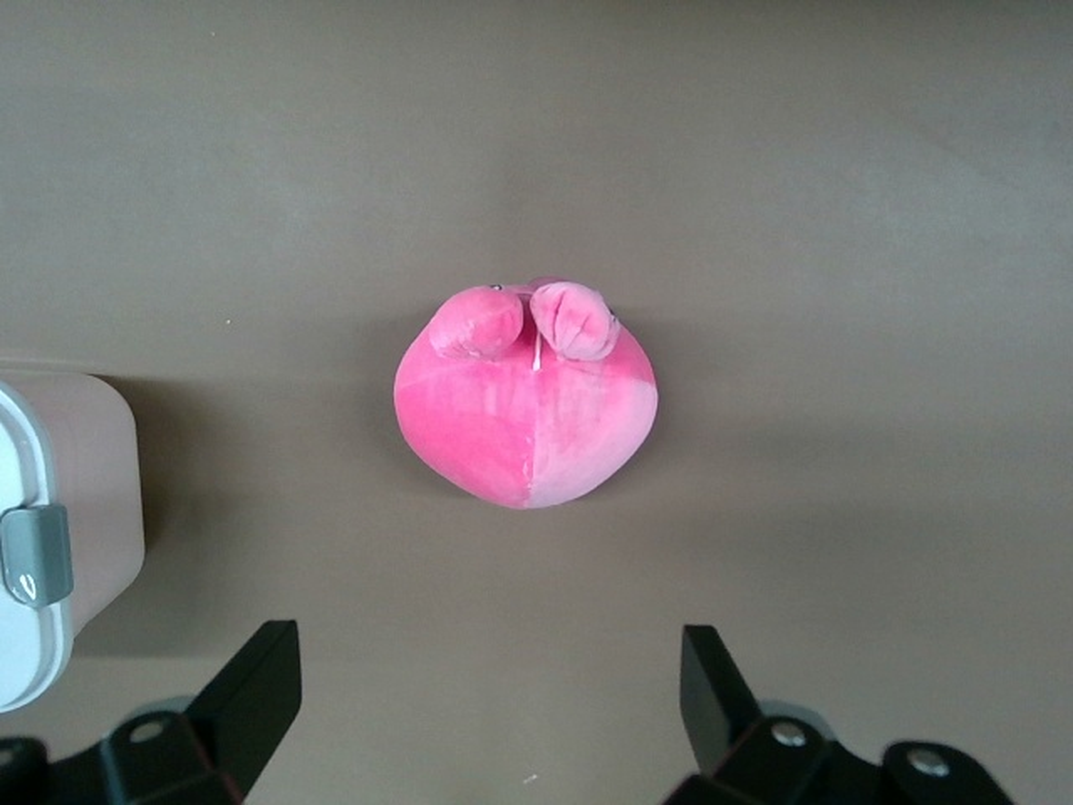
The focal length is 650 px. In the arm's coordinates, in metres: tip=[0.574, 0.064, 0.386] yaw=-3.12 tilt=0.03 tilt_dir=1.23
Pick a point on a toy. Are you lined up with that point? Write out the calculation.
Toy: at (528, 396)
Spot straight below the gripper: (524, 440)
Error right in the picture ≈ 0.004 m
Error up in the picture ≈ 0.029 m
Picture right, in the arm's axes = (cos(yaw), sin(yaw)) = (cos(-3.12), sin(-3.12)) = (-1.000, -0.022)
Picture up, in the arm's axes = (-sin(yaw), cos(yaw)) = (0.022, -1.000)
Move = error right × picture right + error up × picture up = 0.004 × (-1.000, -0.022) + 0.029 × (0.022, -1.000) = (-0.003, -0.029) m
Target = tip + move = (0.574, 0.064) + (-0.003, -0.029) = (0.571, 0.035) m
Length of the move = √((-0.003)² + (-0.029)²) = 0.029 m
Lined up (within 0.02 m)? 0.029 ≥ 0.02, so no
